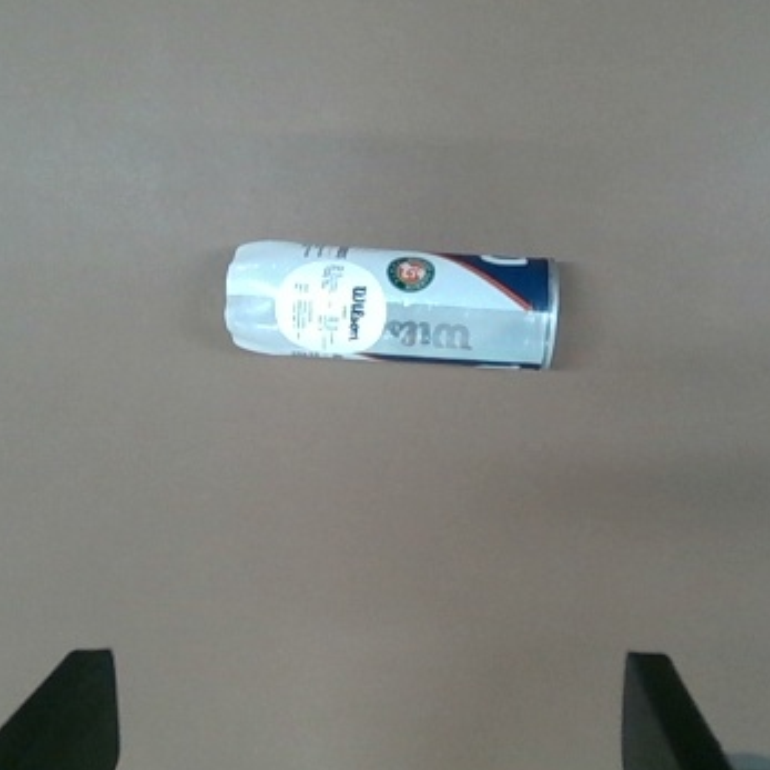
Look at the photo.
Query: how much further does the gripper need to advance to be level with the can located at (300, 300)
(a) 178 mm (b) 385 mm
Result: (b)
Query: For the next grasp on the can, shift left or shift right?
(a) right (b) left
Result: (b)
Query: In the wrist-mounted camera's frame, is an up or a down shift needed to point at the can?
(a) up (b) down
Result: (a)
